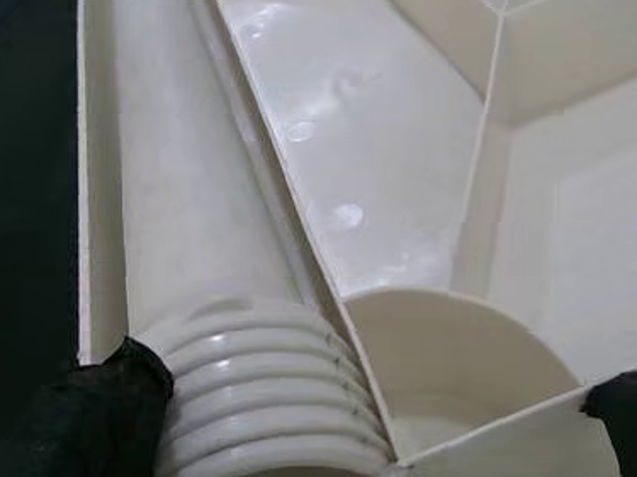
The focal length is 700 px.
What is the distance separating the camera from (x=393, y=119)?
0.213m

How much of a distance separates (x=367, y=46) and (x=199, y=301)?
150 mm

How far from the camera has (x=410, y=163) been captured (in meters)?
0.195

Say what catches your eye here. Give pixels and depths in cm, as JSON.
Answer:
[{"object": "loose leg", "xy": [197, 238], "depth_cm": 13.8}]

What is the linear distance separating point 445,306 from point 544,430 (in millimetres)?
37

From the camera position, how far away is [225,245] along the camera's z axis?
13.6 centimetres

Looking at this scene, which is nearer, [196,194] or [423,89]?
[196,194]

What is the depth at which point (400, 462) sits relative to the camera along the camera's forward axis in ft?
0.328

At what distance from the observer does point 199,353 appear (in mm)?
105

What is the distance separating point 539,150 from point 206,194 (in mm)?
91

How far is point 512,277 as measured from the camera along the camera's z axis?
0.159 meters

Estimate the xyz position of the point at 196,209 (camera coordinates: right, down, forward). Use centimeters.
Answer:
(-2.5, -0.6, 14.6)

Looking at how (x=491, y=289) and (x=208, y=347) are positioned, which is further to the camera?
(x=491, y=289)

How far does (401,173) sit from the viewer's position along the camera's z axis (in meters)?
0.195

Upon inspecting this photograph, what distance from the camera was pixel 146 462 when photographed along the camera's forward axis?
8.9cm

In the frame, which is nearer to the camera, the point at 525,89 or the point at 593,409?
the point at 593,409

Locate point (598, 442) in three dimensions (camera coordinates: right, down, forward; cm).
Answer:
(4.2, 3.1, 10.0)
